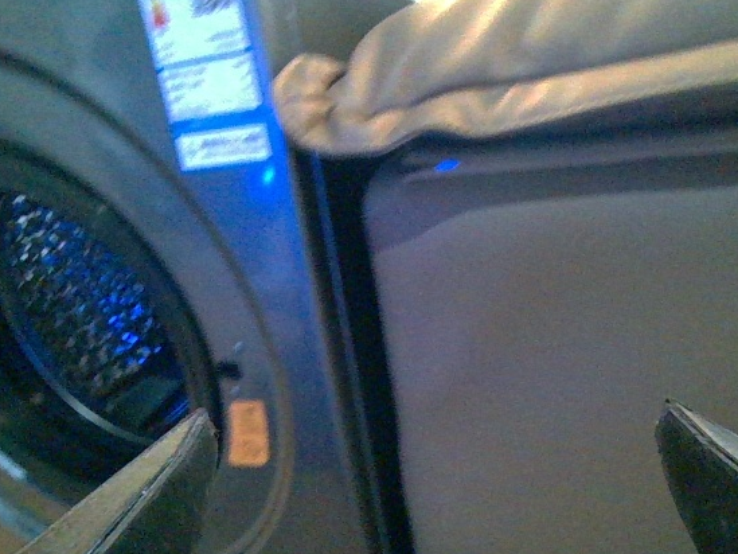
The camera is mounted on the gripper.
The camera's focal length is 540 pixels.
**Find the distance between the spot at x=295, y=238 and the camera. Answer in centimetres. Return JSON.**
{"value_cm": 32.7}

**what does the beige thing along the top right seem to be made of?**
It seems to be soft fabric.

**Depth check: which is nearer the camera, the spot at x=128, y=479 or the spot at x=202, y=245? Return JSON.**
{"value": "spot at x=128, y=479"}

**Range to the plain grey cabinet panel at x=581, y=373? Answer in centimetres. Return JSON.**
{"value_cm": 31.5}

**How far from the camera would you say the spot at x=128, y=248 is? Answer in centimetres. Return JSON.**
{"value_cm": 39.2}

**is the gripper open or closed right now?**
It's open, with the two fingers far apart.

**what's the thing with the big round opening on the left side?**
It looks like a front-loading washer or dryer.

